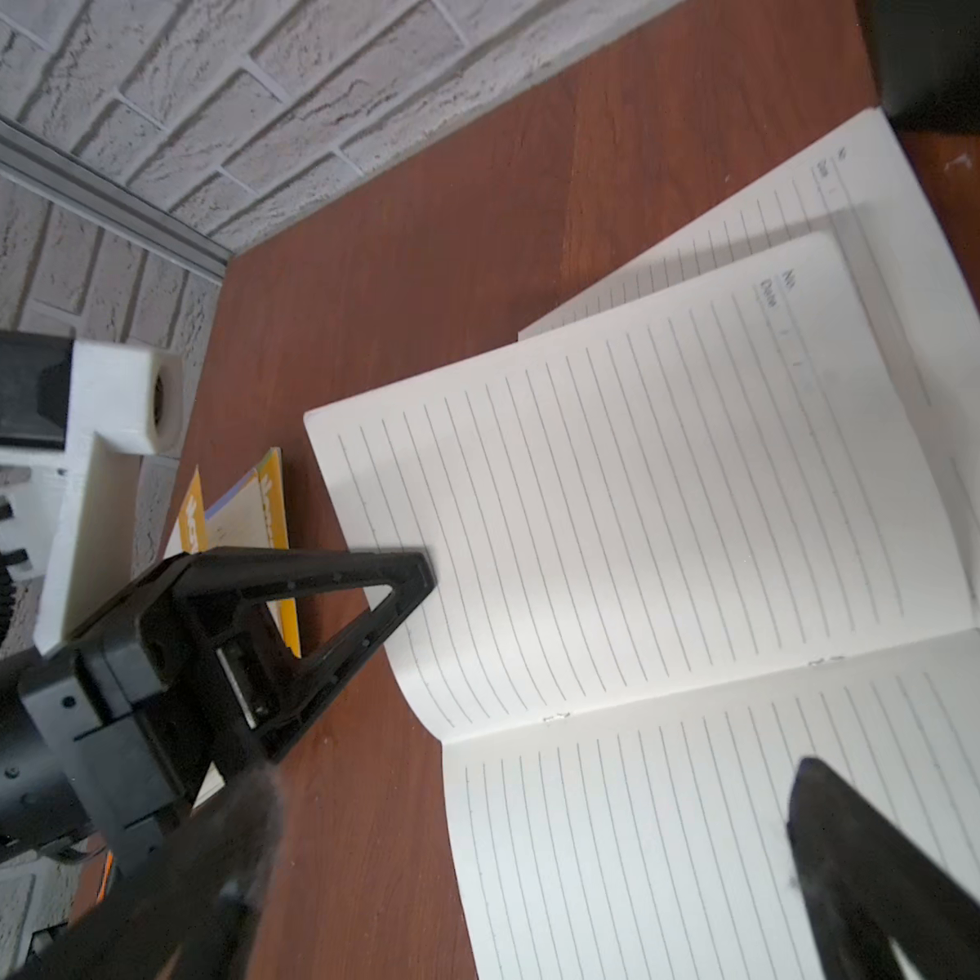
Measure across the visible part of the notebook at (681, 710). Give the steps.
Real span ≈ 23.2 cm
Edges: (446, 795), (973, 606)
Apparent span = √((973 − 446)² + (795 − 606)²) = 560 px
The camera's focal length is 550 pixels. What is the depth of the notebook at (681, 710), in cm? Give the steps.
Depth = focal length × real span ÷ apparent span = 550 × 23.2 ÷ 560 = 22.8 cm
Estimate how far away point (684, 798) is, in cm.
21.4
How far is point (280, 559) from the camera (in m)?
0.185
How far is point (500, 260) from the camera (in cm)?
36.2
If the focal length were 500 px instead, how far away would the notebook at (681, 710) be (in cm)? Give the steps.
Depth = focal length × real span ÷ apparent span = 500 × 23.2 ÷ 560 = 20.7 cm
